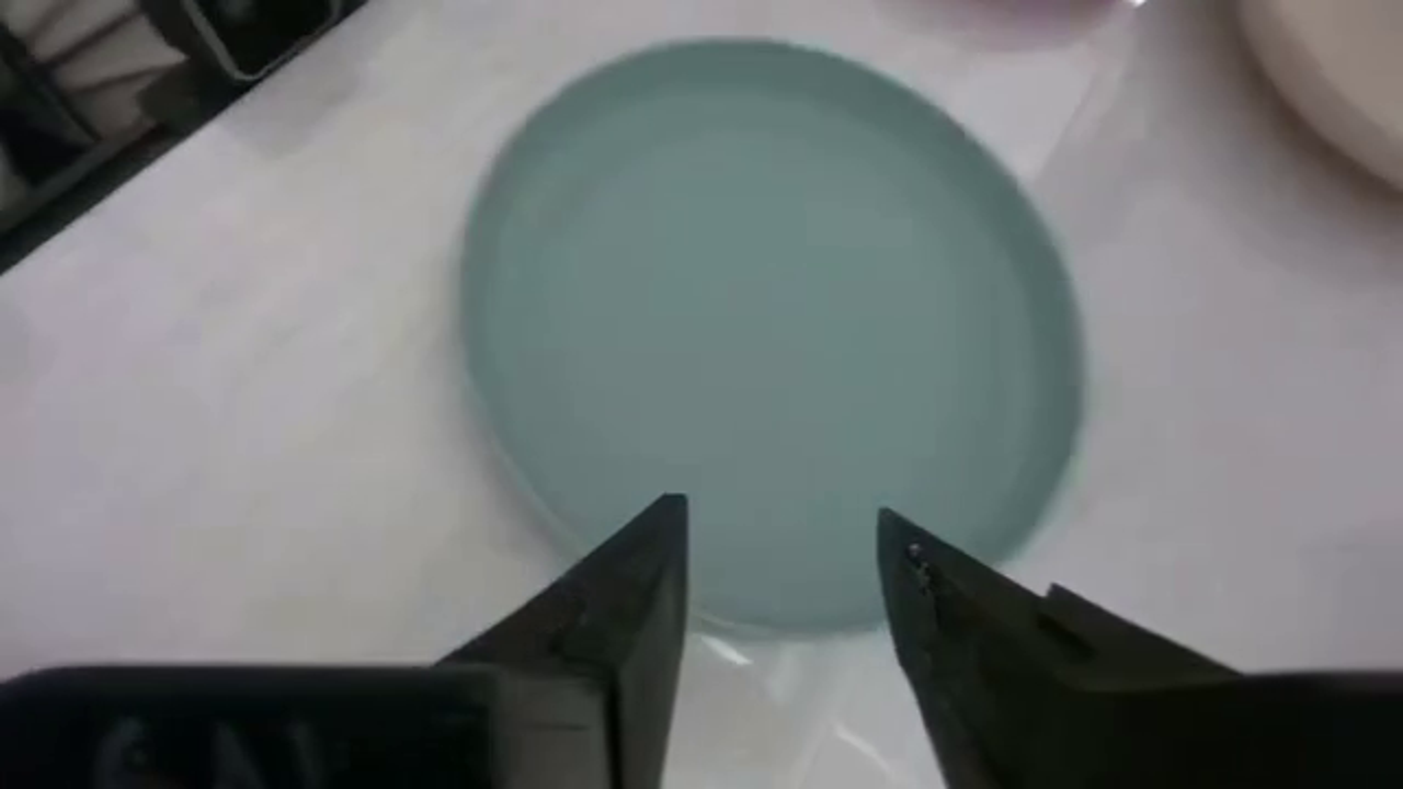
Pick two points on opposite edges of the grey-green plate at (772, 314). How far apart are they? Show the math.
Physical size: about 18.4 cm
Edge pixels: (468, 334), (1077, 334)
Apparent size = 1077 - 468 = 609 px
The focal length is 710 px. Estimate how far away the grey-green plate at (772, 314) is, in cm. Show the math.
Distance = focal length * physical size / apparent size = 710 * 18.4 / 609 = 21.5 cm
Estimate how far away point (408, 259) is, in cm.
20.8
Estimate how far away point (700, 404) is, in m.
0.208
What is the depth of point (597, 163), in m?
0.229
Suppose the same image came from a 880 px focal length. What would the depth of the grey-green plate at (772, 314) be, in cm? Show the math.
Distance = focal length * physical size / apparent size = 880 * 18.4 / 609 = 26.6 cm
